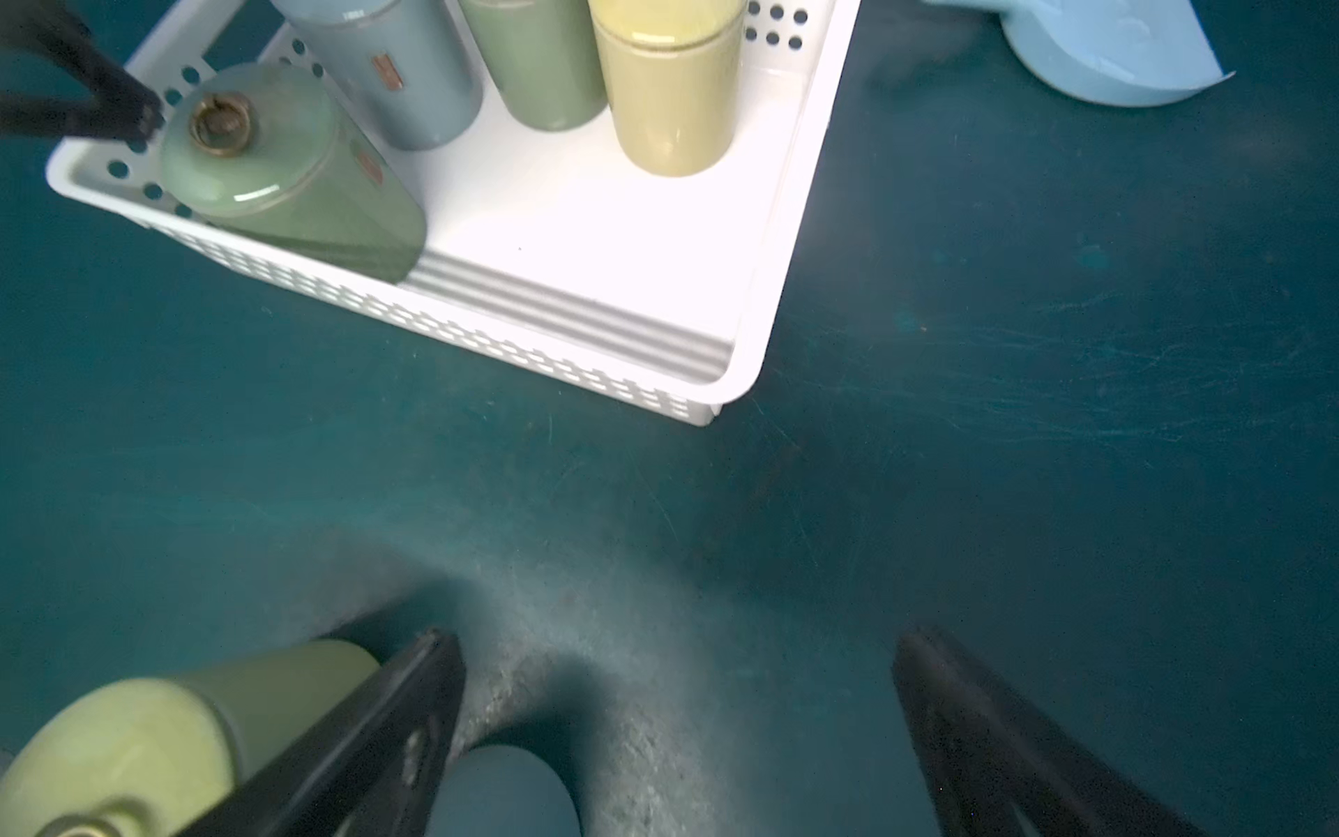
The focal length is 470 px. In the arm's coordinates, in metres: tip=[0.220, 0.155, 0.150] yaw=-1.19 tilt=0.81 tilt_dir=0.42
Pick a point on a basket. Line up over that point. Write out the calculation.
Basket: at (607, 274)
Spot straight below the gripper: (682, 617)
Error right in the image ≈ -0.045 m
Error up in the image ≈ 0.181 m
Image right, in the arm's axes = (cos(yaw), sin(yaw)) = (cos(-1.19), sin(-1.19)) = (0.372, -0.928)
Image up, in the arm's axes = (-sin(yaw), cos(yaw)) = (0.928, 0.372)
Move = error right × image right + error up × image up = -0.045 × (0.372, -0.928) + 0.181 × (0.928, 0.372) = (0.151, 0.109) m
New position = tip + move = (0.220, 0.155) + (0.151, 0.109) = (0.371, 0.264) m
Distance to move = √(0.151² + 0.109²) = 0.186 m
Lined up already (within 0.02 m)? 0.186 ≥ 0.02, so no
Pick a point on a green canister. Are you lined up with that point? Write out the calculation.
Green canister: at (272, 164)
Spot straight below the gripper: (682, 617)
Error right in the image ≈ -0.178 m
Error up in the image ≈ 0.175 m
Image right, in the arm's axes = (cos(yaw), sin(yaw)) = (cos(-1.19), sin(-1.19)) = (0.372, -0.928)
Image up, in the arm's axes = (-sin(yaw), cos(yaw)) = (0.928, 0.372)
Move = error right × image right + error up × image up = -0.178 × (0.372, -0.928) + 0.175 × (0.928, 0.372) = (0.096, 0.230) m
New position = tip + move = (0.220, 0.155) + (0.096, 0.230) = (0.316, 0.385) m
Distance to move = √(0.096² + 0.230²) = 0.249 m
Lined up (within 0.02 m)? 0.249 ≥ 0.02, so no
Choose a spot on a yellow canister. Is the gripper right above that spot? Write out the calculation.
Yellow canister: at (667, 44)
Spot straight below the gripper: (682, 617)
Error right in the image ≈ -0.006 m
Error up in the image ≈ 0.239 m
Image right, in the arm's axes = (cos(yaw), sin(yaw)) = (cos(-1.19), sin(-1.19)) = (0.372, -0.928)
Image up, in the arm's axes = (-sin(yaw), cos(yaw)) = (0.928, 0.372)
Move = error right × image right + error up × image up = -0.006 × (0.372, -0.928) + 0.239 × (0.928, 0.372) = (0.220, 0.094) m
New position = tip + move = (0.220, 0.155) + (0.220, 0.094) = (0.440, 0.249) m
Distance to move = √(0.220² + 0.094²) = 0.239 m
Lined up (within 0.02 m)? 0.239 ≥ 0.02, so no
